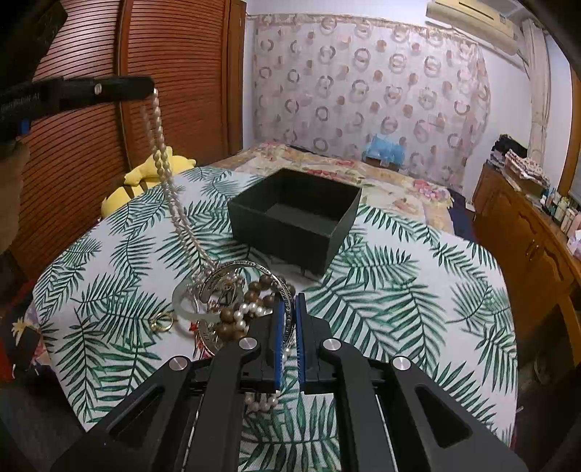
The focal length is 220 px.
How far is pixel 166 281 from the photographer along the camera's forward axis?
9.02 inches

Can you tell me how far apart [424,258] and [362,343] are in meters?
0.163

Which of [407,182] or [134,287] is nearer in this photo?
[134,287]

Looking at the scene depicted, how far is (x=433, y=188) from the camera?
45.93 inches

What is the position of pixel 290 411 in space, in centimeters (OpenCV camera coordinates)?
(0.1, 12.7, 13.6)

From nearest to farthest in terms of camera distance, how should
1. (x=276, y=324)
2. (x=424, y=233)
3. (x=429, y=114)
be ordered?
(x=276, y=324), (x=424, y=233), (x=429, y=114)

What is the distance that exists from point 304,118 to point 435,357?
2.220 meters

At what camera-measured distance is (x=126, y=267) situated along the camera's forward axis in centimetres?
23.9

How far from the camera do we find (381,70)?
4.520 ft

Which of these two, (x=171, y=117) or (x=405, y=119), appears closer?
(x=171, y=117)

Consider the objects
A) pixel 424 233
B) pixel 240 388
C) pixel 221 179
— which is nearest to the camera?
pixel 240 388

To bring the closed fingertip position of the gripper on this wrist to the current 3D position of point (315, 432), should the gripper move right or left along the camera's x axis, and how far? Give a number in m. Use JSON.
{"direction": "right", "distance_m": 0.018}

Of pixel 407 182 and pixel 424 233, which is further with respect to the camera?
pixel 407 182

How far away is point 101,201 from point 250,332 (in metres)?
1.049

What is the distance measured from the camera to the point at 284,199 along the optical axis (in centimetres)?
35.2

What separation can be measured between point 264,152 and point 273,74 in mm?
1149

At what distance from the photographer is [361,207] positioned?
35.9 cm

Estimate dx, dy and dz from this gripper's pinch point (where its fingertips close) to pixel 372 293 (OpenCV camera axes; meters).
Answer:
(0.088, 0.015, 0.095)

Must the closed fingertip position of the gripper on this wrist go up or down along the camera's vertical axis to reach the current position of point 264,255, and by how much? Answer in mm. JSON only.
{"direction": "up", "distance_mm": 24}

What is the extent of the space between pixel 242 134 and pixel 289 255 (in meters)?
2.476

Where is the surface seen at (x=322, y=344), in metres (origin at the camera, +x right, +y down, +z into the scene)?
(0.012, 0.037, 0.077)

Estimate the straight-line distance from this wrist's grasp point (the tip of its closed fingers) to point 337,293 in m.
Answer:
0.109

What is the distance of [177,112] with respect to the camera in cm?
89.7

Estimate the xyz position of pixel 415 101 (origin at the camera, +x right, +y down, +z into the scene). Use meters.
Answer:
(1.093, -1.248, 1.418)

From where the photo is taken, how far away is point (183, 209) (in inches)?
13.64

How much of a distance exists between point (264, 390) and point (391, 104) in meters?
2.163

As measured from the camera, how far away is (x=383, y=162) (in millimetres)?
1700
